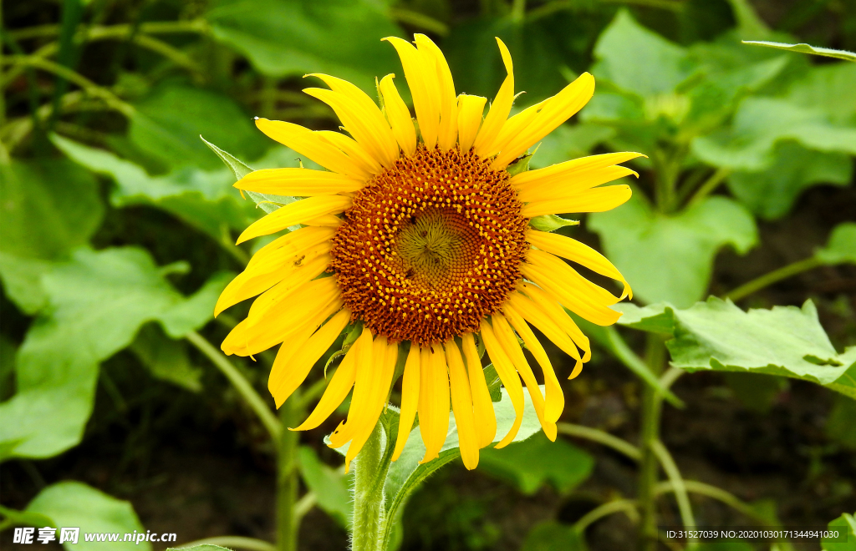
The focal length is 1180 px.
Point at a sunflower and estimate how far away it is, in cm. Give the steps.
Location: (425, 256)
Endpoints: (312, 427), (582, 75)
Span in the image = sqrt((582 - 312)**2 + (427 - 75)**2) = 444 px
Actual span ~ 16.6 cm
Distance = focal length * actual span / span in the image = 1180 * 16.6 / 444 = 44.1 cm
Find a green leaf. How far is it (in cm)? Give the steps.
Location: (171, 190)
Endpoints: (51, 138), (257, 218)
Span in the image = sqrt((257 - 51)**2 + (218 - 138)**2) = 221 px
Actual span ~ 13.0 cm
Distance = focal length * actual span / span in the image = 1180 * 13.0 / 221 = 69.4 cm
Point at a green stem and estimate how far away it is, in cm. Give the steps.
Location: (238, 383)
Endpoints: (191, 331), (281, 433)
Span in the image = sqrt((281 - 191)**2 + (433 - 331)**2) = 136 px
Actual span ~ 8.1 cm
Distance = focal length * actual span / span in the image = 1180 * 8.1 / 136 = 70.3 cm
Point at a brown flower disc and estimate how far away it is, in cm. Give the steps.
Location: (430, 246)
Endpoints: (363, 321), (501, 171)
Span in the image = sqrt((501 - 363)**2 + (321 - 171)**2) = 204 px
Actual span ~ 7.7 cm
Distance = focal length * actual span / span in the image = 1180 * 7.7 / 204 = 44.5 cm
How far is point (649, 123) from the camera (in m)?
0.76
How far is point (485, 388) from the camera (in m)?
0.44
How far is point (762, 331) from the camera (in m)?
0.50
